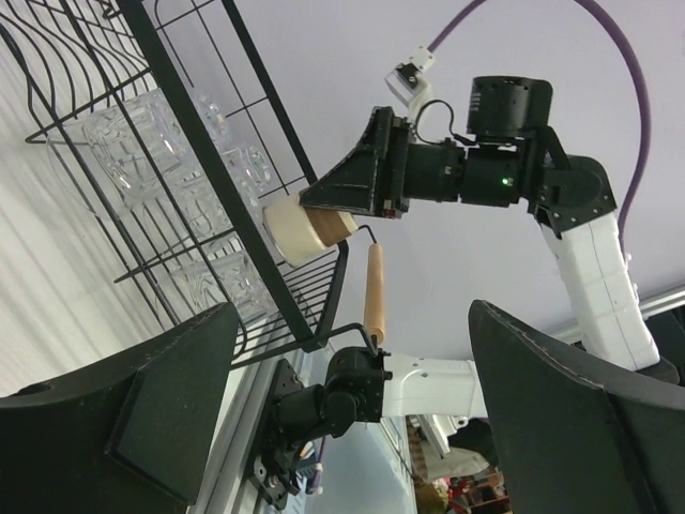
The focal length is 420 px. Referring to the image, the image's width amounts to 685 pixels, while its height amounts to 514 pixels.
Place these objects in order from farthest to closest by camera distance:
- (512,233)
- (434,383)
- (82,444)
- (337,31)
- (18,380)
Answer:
(512,233) → (337,31) → (434,383) → (18,380) → (82,444)

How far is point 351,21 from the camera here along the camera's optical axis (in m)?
0.63

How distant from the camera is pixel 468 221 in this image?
0.73 m

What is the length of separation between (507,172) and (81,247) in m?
0.38

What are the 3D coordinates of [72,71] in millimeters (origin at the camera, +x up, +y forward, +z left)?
(185, 410, 274)

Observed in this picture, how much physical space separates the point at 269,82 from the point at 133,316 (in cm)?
35.0

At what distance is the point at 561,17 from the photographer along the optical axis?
615 mm

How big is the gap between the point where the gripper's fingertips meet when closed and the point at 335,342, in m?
0.67

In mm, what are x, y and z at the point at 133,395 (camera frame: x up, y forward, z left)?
(-27, 81, 42)

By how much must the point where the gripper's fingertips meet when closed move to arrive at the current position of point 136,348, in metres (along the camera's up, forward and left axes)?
(-0.003, -0.049, 0.052)

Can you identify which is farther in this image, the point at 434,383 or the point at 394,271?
the point at 394,271

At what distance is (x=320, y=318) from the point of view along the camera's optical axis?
383 millimetres

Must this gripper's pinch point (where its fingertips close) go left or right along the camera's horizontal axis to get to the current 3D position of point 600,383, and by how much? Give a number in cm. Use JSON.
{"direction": "right", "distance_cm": 4.4}

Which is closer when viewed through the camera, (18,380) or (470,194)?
(18,380)

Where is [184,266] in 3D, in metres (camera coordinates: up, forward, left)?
(-0.008, 0.410, 0.161)

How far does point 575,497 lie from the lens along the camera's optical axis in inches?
3.03

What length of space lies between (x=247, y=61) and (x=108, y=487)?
0.69 metres

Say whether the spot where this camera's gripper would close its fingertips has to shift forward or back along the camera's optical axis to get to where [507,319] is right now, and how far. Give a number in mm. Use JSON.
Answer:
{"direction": "back", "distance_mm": 32}

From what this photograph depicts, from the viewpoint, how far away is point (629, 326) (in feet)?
1.41

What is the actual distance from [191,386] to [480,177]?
13.95 inches

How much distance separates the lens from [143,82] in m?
0.53

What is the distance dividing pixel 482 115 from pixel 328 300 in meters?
0.23

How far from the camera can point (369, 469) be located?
2.580ft

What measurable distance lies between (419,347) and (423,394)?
36.2 cm

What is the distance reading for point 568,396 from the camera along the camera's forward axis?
78mm

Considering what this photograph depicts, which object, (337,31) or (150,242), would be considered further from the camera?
(337,31)

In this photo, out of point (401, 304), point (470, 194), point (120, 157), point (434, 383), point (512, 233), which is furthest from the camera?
point (401, 304)
